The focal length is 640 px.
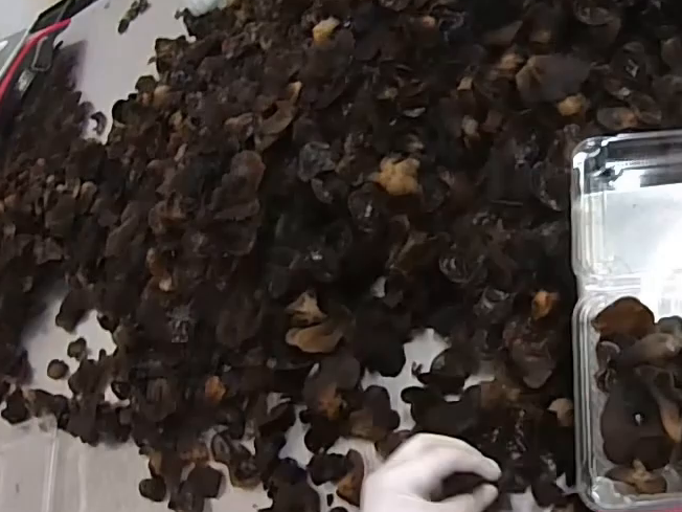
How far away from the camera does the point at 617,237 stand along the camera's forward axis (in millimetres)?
394

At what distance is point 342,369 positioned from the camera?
0.536 m

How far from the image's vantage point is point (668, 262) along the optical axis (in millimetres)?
373

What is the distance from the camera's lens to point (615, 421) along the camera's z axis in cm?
31.6

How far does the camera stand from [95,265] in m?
0.780

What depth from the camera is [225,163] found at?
60.8 cm

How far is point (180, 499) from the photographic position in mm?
580

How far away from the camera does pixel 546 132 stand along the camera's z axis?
20.62 inches

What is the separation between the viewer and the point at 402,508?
0.374 metres
